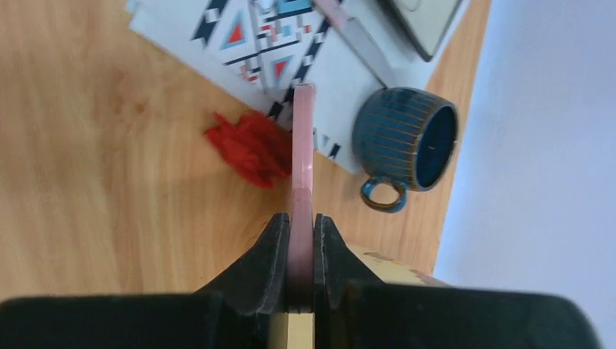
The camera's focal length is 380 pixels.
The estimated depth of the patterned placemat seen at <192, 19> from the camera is 198 millimetres.
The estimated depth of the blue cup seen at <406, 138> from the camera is 290 millimetres.
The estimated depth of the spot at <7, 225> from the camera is 166 millimetres.
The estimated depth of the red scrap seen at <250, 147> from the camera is 245 millimetres.
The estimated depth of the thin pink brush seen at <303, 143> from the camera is 163 millimetres.
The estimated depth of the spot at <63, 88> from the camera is 166 millimetres.
